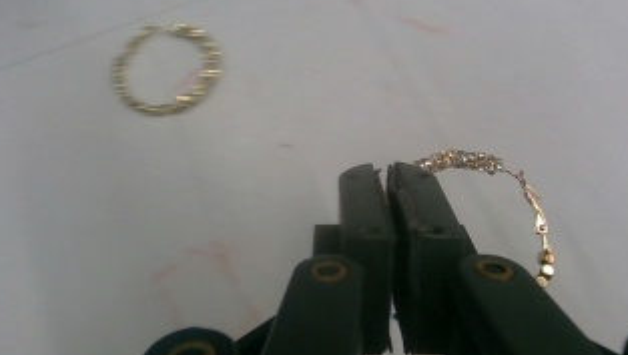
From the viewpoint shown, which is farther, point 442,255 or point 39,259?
point 39,259

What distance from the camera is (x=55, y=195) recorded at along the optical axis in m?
0.166

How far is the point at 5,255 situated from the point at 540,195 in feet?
0.621

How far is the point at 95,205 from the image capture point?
163 millimetres

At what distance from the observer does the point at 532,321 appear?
57mm

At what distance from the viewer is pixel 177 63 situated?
182mm

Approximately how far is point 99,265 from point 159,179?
35 millimetres

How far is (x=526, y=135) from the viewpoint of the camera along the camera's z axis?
0.158 meters

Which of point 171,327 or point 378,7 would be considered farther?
point 378,7

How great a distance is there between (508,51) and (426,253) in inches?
5.18

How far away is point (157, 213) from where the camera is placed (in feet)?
0.523

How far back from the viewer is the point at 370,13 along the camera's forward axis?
18.4 cm

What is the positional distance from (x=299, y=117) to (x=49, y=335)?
0.368 ft

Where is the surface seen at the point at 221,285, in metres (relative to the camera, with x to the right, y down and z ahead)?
(-0.030, 0.036, 0.148)

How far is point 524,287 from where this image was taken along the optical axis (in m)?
0.065

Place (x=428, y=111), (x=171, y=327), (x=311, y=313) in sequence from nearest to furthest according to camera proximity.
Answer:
(x=311, y=313), (x=171, y=327), (x=428, y=111)

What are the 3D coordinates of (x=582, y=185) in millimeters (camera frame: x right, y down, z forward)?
(96, 3, 149)
